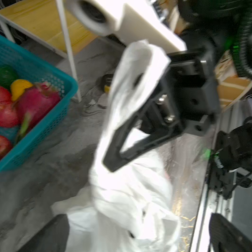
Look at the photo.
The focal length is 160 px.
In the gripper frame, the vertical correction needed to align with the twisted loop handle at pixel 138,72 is 0.07 m up.
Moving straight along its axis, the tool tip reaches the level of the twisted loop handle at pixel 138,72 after 0.07 m.
